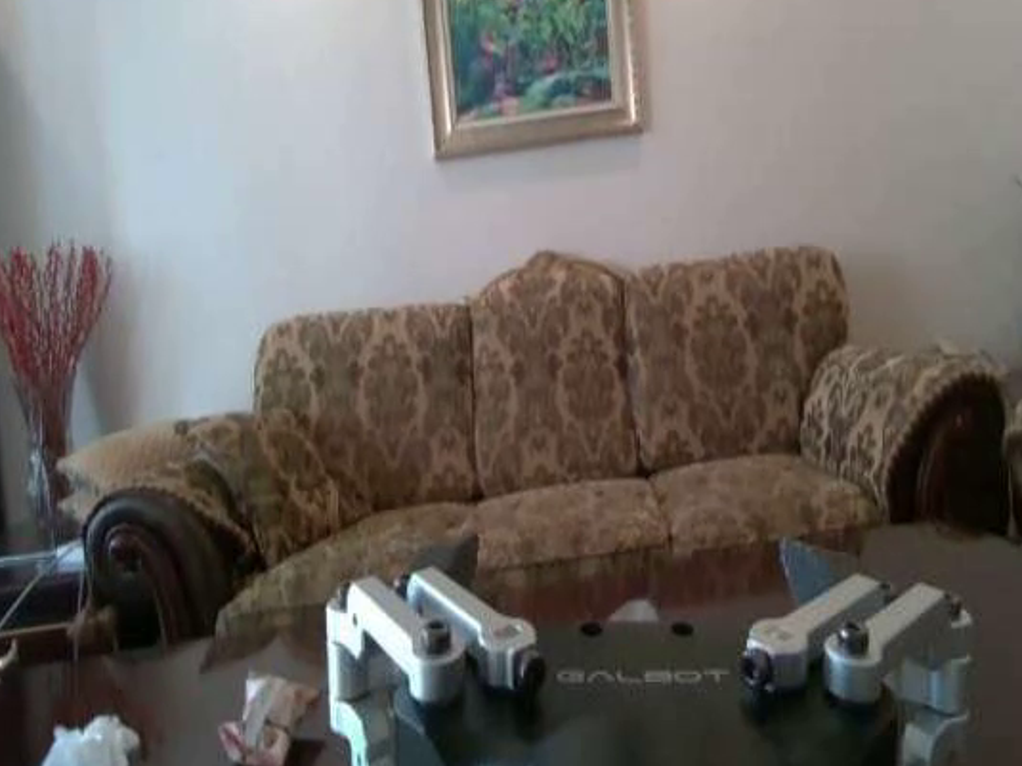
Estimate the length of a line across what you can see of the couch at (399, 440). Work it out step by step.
Actual size ~ 258.1 cm
Opposite edges: (72, 485), (986, 362)
Size in the image = sqrt((986 - 72)**2 + (485 - 362)**2) = 922 px
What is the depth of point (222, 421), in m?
1.640
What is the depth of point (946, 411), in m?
1.445
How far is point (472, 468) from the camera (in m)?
2.003
